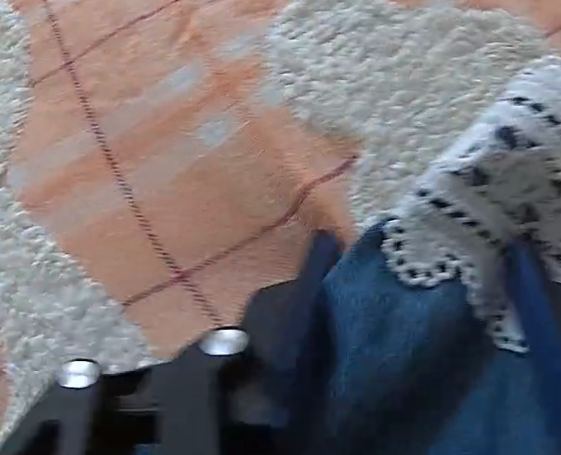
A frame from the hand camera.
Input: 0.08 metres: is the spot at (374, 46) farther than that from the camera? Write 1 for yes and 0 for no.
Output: 1
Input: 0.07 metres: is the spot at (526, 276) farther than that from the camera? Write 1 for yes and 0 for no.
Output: 1
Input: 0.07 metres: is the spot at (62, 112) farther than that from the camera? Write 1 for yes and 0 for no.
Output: 1
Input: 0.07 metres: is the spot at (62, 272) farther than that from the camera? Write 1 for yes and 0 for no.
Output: 1
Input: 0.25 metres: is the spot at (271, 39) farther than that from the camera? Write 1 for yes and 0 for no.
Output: 0
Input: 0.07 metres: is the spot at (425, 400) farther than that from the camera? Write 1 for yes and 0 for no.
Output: 1
